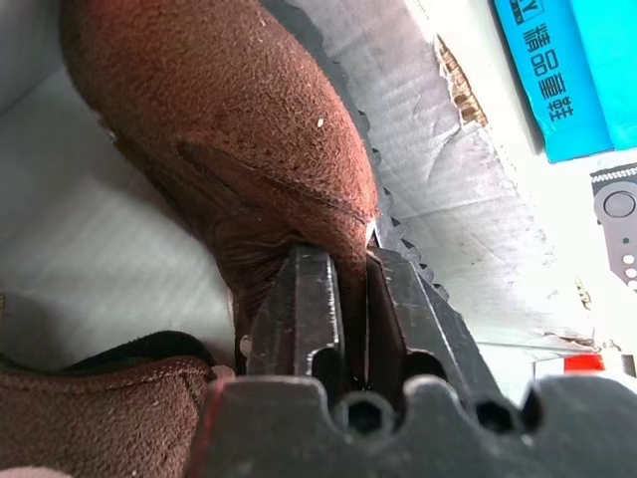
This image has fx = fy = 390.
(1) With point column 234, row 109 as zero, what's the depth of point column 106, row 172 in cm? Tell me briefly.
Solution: Around 4.6 centimeters deeper.
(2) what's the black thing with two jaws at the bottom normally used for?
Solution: it's used for gripping and picking things up.
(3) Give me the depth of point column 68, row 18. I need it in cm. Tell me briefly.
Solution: Somewhere near 7.7 centimeters.
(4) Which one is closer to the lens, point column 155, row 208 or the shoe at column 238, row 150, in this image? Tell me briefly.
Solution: I'd say the shoe at column 238, row 150.
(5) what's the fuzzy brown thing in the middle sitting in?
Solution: an open, light-coloured box
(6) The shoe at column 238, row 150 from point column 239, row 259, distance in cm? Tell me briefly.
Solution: 3.0 centimeters
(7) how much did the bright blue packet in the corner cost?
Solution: i can't tell its price from the photo.
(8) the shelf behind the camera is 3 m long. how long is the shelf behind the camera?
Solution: the shelf is 3 m long.
